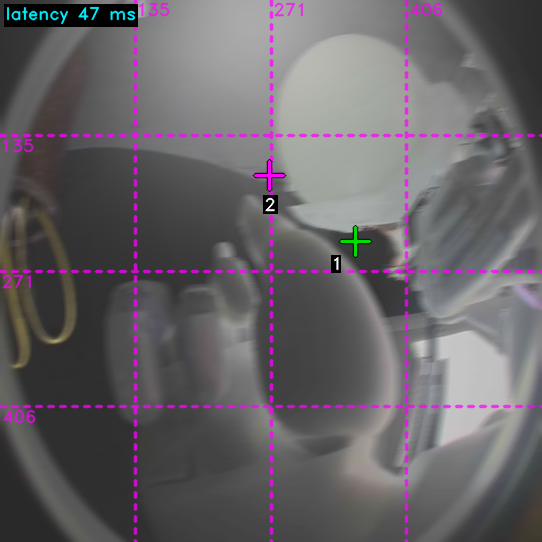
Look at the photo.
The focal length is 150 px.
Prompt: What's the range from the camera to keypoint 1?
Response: around 217.4 cm

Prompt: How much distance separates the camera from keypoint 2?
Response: around 36.2 cm

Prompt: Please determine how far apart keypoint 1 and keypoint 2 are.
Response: around 230.1 cm

